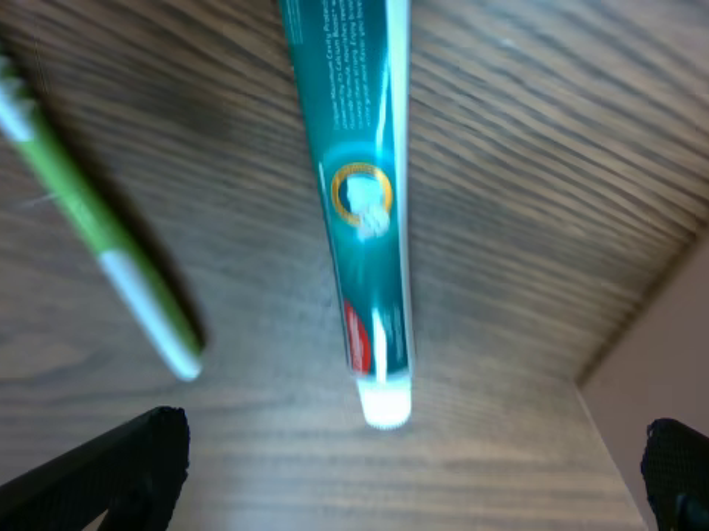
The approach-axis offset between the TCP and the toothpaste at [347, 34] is 42 mm.
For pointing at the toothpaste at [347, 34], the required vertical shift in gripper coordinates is up.
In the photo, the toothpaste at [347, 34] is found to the left of the gripper.
